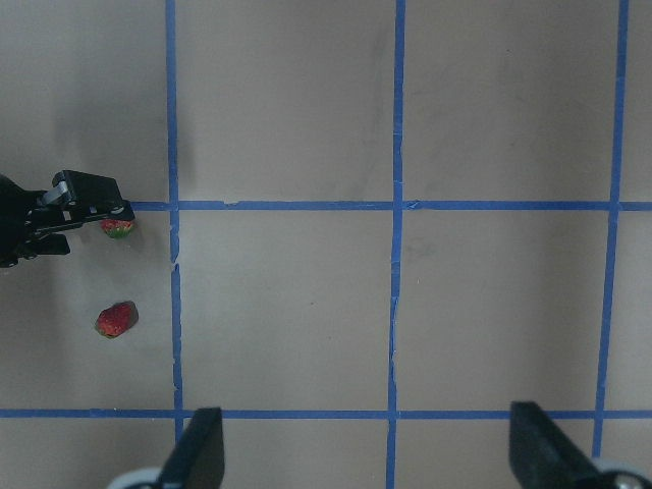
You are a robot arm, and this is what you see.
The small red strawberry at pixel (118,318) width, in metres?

Just about 0.031 metres.

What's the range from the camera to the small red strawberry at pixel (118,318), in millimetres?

It's about 506 millimetres away.

